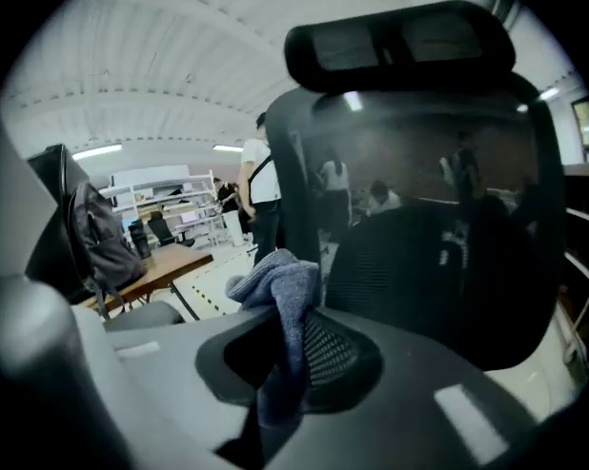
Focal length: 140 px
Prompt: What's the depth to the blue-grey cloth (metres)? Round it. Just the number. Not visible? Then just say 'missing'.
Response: 0.09

